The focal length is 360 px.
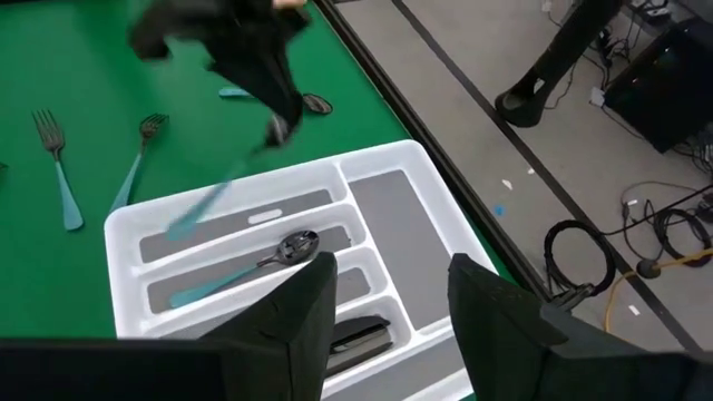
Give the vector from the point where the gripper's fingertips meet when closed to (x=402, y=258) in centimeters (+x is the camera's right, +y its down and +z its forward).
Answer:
(4.5, 5.3, 34.7)

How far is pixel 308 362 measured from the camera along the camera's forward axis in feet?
0.225

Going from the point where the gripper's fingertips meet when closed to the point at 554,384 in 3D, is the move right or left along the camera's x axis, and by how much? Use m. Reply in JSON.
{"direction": "right", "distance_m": 0.021}

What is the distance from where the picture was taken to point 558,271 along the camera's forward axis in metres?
1.449

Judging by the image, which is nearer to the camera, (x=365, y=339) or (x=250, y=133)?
(x=365, y=339)

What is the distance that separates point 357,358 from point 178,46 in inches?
21.16

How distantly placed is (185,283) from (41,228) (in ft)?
0.570

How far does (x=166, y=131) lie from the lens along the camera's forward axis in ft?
1.601

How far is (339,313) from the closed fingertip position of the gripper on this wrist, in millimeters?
301

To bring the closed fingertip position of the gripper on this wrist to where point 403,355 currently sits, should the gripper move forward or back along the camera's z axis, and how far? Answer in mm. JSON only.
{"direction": "forward", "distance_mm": 282}

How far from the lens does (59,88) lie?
0.489 metres

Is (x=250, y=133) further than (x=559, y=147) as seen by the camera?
No

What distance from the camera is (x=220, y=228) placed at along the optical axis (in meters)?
0.431

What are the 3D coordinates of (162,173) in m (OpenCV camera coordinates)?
(-0.251, -0.037, 0.456)

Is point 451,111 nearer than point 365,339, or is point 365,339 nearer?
point 365,339

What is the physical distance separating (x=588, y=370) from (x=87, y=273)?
1.535ft

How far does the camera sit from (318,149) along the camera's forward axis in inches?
20.55

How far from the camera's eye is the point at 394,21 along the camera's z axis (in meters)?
2.180

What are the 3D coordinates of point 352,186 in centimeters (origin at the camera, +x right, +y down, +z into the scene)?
(-0.8, -2.2, 49.4)

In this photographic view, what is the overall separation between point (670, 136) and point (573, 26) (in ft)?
3.239

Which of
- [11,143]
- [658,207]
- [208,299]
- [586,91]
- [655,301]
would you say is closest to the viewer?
[208,299]

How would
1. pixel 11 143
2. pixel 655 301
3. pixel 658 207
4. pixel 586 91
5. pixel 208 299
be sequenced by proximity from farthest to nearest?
pixel 586 91 > pixel 658 207 > pixel 655 301 > pixel 11 143 > pixel 208 299

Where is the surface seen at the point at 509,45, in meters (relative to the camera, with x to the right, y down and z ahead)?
(0.957, -0.997, 2.265)

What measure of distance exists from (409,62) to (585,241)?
4.162ft

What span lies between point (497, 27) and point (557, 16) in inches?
21.41

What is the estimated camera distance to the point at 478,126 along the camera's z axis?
1.856 meters

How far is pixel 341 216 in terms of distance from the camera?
45.7 centimetres
